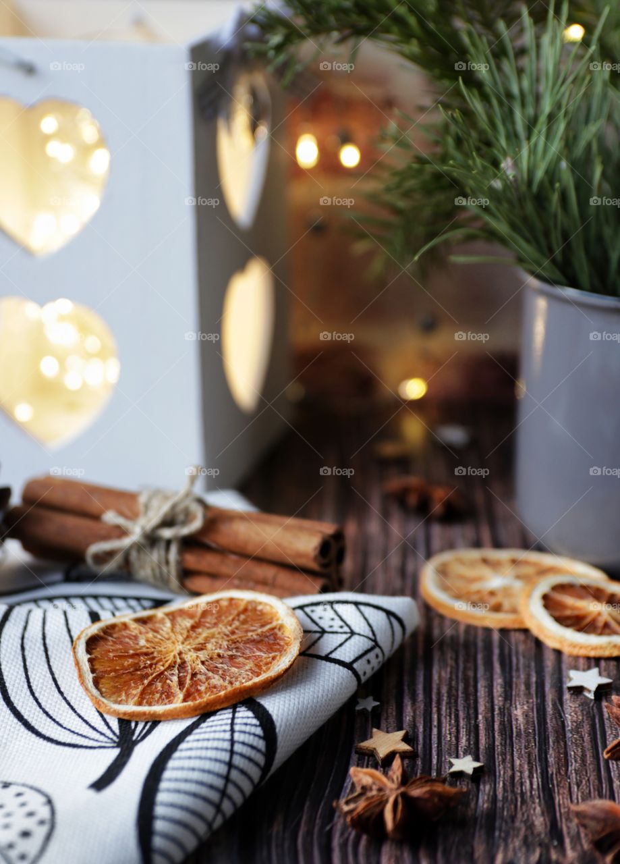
Prompt: Need the dried orange slice near x=187, y=655's length.
Response: About 5.1 centimeters.

Prompt: Estimate the actual length of the star anise pod near x=395, y=802.
Response: I'd put the star anise pod near x=395, y=802 at 2.7 centimeters.

Prompt: How wide is the cinnamon stick near x=216, y=525, for grasping purposes?
Response: 1.0 centimeters or so.

Prompt: How long is the cinnamon stick near x=216, y=525 from one end to the other?
Response: About 8.5 centimeters.

Prompt: real length of the small wooden star near x=384, y=745?
Response: 1.2 centimeters.

